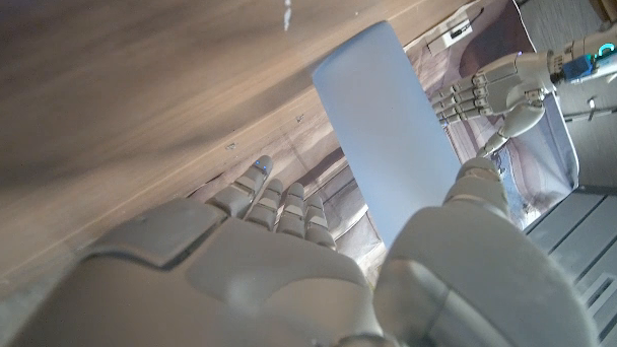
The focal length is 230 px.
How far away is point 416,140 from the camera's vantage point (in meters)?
0.16

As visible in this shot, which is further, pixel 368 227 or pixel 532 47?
pixel 532 47

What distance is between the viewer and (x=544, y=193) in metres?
1.02

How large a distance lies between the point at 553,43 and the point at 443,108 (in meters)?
1.88

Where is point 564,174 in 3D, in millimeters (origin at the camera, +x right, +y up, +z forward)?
(1184, -3, 1043)

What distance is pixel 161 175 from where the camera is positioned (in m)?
0.23

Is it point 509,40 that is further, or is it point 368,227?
point 509,40

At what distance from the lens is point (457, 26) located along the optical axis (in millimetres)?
842

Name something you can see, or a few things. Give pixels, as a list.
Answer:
- cup [388, 142]

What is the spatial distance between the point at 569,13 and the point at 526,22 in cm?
20.6

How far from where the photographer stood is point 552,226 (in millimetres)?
1671

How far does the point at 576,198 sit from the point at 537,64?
2281mm

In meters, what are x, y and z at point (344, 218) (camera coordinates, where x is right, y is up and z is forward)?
(0.128, -0.149, 0.796)

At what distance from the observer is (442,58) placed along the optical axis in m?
0.93

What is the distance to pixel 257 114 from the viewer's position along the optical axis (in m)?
0.22

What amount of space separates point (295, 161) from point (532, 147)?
106.8cm

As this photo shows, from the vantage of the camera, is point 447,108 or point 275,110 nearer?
point 275,110

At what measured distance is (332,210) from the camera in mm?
796
